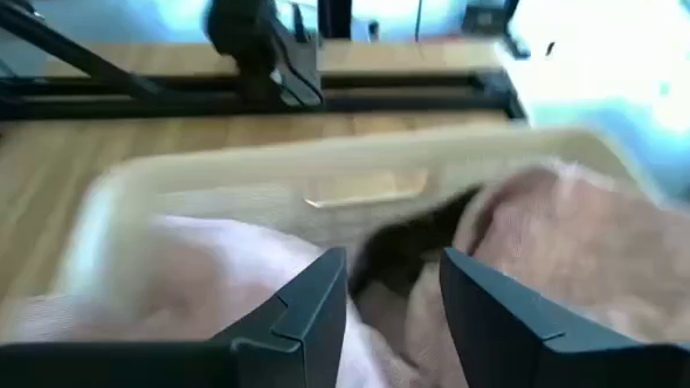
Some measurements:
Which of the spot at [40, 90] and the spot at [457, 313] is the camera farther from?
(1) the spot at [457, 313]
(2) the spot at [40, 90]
(2)
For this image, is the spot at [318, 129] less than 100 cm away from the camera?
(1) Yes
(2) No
(1)
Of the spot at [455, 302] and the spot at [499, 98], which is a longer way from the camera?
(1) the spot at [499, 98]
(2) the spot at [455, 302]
(1)
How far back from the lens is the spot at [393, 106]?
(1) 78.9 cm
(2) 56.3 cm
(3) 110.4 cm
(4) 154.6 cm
(2)
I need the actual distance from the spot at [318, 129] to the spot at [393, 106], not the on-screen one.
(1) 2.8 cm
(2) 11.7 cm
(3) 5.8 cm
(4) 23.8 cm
(2)
